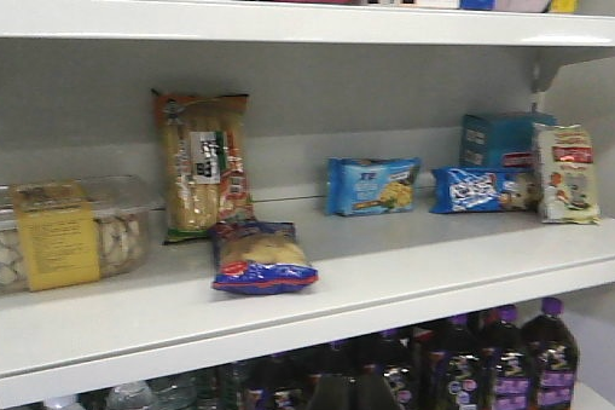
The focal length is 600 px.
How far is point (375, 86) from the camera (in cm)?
96.7
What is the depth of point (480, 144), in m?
1.018
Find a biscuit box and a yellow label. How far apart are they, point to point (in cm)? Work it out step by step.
Biscuit box: pixel (498, 138), depth ~ 99.6 cm
Yellow label: pixel (54, 217), depth ~ 63.8 cm
Offset in the image plane ~ 58.2 cm
Depth offset = 99.6 - 63.8 = 35.8 cm
Straight-line distance = sqrt(offset in the image plane**2 + depth offset**2) = sqrt(58.2**2 + 35.8**2) = 68.3 cm
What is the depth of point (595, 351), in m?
1.318
